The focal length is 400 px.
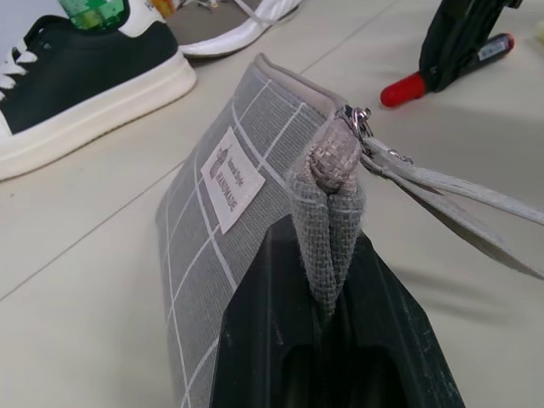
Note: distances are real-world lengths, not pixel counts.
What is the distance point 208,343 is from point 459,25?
0.266 meters

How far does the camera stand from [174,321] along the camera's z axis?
0.160 metres

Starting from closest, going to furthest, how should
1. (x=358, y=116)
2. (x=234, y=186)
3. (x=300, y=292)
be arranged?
(x=300, y=292)
(x=358, y=116)
(x=234, y=186)

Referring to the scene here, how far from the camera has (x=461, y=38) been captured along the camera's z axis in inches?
10.79

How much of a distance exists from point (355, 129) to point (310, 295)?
0.129 feet

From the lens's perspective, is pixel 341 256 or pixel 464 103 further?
pixel 464 103

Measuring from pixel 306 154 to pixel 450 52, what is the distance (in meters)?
0.267

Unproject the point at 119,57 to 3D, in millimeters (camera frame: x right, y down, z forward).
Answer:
(-148, -142, 375)

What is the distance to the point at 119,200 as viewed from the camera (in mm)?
294

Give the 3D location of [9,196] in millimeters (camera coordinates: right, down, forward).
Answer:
(-232, -7, 346)

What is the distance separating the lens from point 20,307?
0.230 meters

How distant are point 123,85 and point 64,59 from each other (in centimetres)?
5.5

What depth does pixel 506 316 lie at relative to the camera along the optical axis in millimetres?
153

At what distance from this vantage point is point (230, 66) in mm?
461

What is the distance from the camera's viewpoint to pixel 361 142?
0.083 metres

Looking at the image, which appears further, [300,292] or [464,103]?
[464,103]

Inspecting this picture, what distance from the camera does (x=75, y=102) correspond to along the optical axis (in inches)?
14.58

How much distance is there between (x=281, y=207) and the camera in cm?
11.5

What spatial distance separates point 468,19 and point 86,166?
1.073 ft

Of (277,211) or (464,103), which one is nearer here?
(277,211)

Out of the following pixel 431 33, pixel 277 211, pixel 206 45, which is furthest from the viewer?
pixel 206 45

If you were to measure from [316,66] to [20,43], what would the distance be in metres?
0.292

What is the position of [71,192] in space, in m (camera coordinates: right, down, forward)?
(-0.164, -0.010, 0.322)
